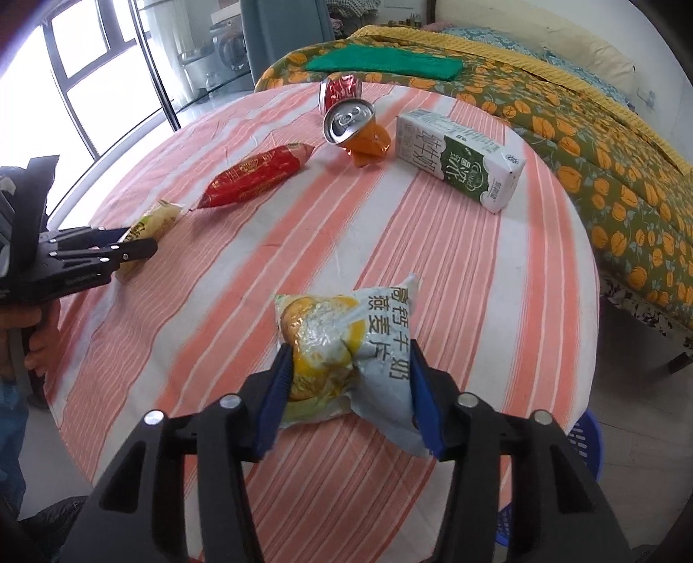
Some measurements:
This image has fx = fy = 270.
Next: the spot at pixel (x=380, y=273) or the spot at pixel (x=386, y=149), which is closer to the camera?
A. the spot at pixel (x=380, y=273) B. the spot at pixel (x=386, y=149)
-> A
what's the gap in depth from the spot at pixel (x=460, y=447) to the spot at pixel (x=444, y=179)
A. 0.15 meters B. 0.09 meters
-> A
Camera distance of the spot at pixel (x=159, y=247)?
A. 0.13 meters B. 0.21 meters C. 0.32 meters D. 0.09 meters
-> B
Determine whether the spot at pixel (x=296, y=276) is located at a distance greater than 0.11 meters from the camera.
A. Yes B. No
-> A
How far does the spot at pixel (x=461, y=239) lie from the point of view of this shot?
A. 0.18 meters B. 0.32 meters C. 0.57 meters
-> A
Give the 3D distance separating the spot at pixel (x=386, y=149) and the spot at pixel (x=296, y=276).
A. 0.09 meters B. 0.24 meters C. 0.15 meters
-> C
